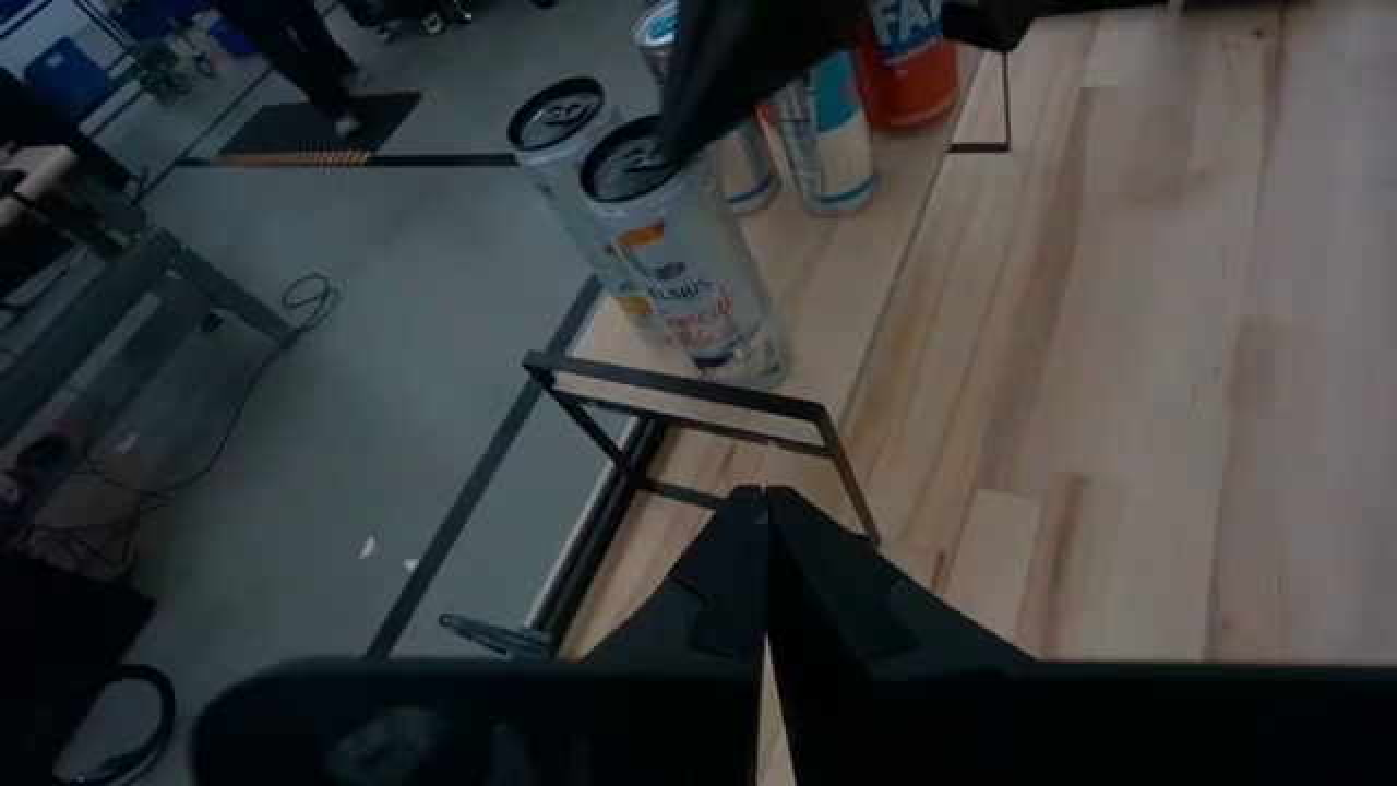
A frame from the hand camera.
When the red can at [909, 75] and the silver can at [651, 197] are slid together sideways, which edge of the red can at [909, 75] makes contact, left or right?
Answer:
left
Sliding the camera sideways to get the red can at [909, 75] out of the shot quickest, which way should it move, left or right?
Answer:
left
